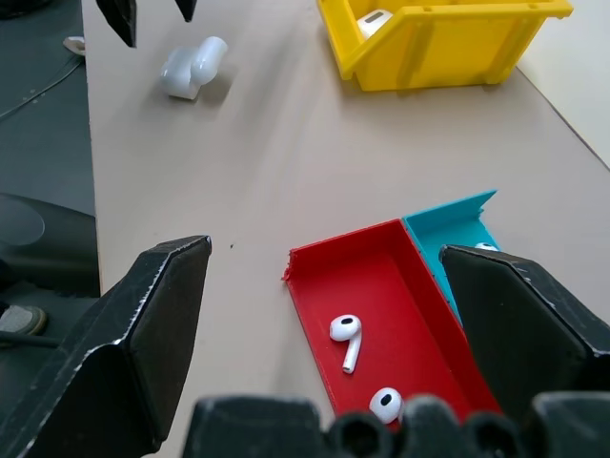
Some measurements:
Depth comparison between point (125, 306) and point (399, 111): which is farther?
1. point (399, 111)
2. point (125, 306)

1

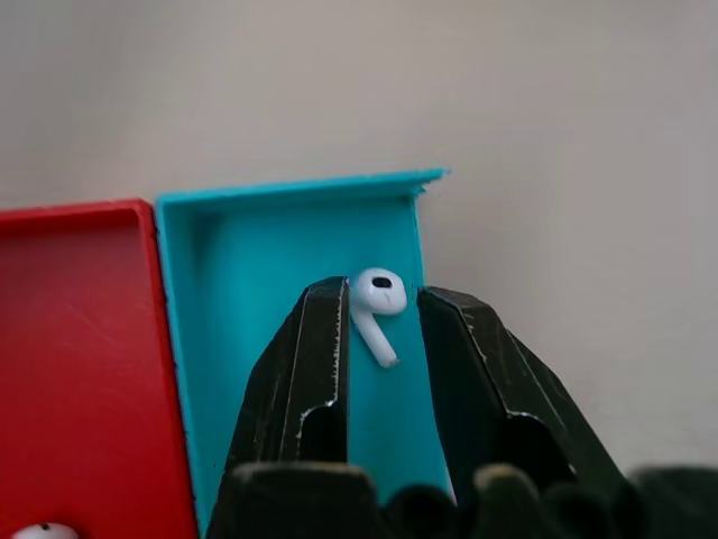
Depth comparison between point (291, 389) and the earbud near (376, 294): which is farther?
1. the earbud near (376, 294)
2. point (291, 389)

1

